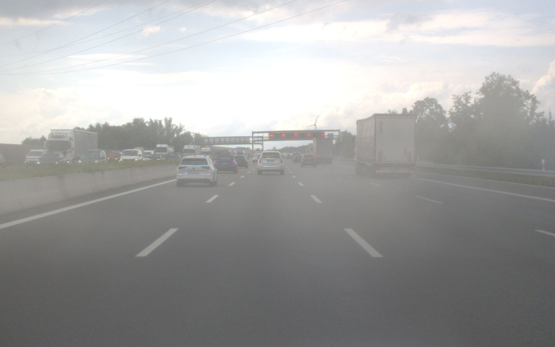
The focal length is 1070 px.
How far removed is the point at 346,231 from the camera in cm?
2101

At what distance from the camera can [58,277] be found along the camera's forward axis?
13.1m

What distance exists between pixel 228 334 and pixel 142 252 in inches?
315

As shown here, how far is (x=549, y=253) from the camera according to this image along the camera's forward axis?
55.3 feet

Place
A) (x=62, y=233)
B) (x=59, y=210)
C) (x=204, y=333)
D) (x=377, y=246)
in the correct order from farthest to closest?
(x=59, y=210) > (x=62, y=233) > (x=377, y=246) > (x=204, y=333)

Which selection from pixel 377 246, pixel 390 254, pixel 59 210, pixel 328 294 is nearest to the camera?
pixel 328 294

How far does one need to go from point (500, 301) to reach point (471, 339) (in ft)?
7.85

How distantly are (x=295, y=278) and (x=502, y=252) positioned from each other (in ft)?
16.8

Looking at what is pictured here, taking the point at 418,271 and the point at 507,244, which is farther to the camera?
the point at 507,244

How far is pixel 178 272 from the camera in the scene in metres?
13.9

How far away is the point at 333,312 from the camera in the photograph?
34.5 feet

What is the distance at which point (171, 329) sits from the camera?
9.26 metres

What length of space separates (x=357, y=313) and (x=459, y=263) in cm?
491

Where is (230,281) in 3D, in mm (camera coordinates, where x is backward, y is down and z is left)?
(-12781, 1278, 561)

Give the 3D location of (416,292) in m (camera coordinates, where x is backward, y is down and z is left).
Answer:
(-11.83, 1.30, -1.53)

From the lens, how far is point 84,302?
1104 centimetres

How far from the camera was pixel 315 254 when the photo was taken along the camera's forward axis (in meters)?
16.3

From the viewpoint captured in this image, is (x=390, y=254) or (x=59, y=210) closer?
(x=390, y=254)

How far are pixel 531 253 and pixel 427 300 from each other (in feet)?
18.7

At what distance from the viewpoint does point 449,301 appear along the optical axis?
11346 mm

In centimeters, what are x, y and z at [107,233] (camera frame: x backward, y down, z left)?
(-2064, 115, 327)

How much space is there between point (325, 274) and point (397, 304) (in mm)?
2912

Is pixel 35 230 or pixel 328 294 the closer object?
pixel 328 294
